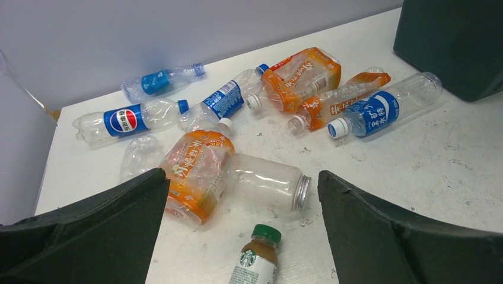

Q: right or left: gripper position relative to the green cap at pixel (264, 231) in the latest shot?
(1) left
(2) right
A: 1
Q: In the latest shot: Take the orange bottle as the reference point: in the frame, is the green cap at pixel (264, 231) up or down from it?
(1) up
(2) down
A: 2
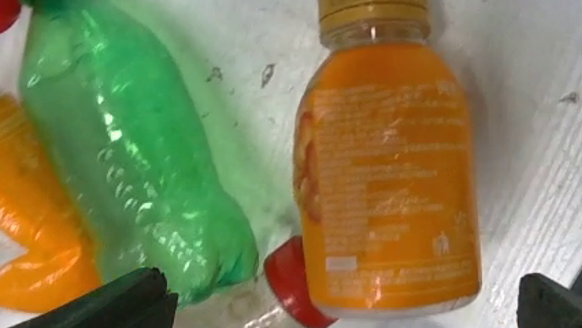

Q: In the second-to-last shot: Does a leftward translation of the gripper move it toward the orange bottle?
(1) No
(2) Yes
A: 1
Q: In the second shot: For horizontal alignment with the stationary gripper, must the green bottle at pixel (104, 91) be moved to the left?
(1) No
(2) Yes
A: 1
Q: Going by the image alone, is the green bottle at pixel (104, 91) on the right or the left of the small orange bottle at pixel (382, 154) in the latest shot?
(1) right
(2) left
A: 2
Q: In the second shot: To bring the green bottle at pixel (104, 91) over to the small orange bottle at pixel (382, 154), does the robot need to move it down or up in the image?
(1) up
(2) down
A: 2
